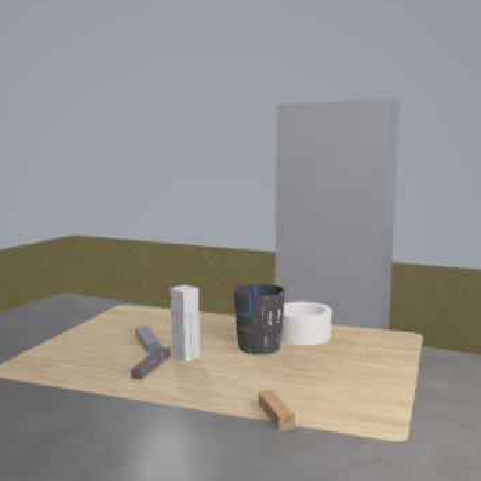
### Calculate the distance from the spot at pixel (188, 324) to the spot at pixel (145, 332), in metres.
0.134

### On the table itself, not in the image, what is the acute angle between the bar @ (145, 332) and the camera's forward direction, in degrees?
21

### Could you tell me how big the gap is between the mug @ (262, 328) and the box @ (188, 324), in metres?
0.065

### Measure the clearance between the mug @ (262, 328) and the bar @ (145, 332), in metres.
0.127

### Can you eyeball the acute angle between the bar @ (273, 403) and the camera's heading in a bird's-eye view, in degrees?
18

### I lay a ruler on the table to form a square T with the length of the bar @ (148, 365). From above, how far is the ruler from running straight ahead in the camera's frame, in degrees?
72

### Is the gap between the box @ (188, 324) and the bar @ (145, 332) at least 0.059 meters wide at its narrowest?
Nope

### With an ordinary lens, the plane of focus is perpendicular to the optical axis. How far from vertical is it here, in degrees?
9

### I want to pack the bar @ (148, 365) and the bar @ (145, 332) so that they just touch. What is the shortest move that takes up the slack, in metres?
0.018

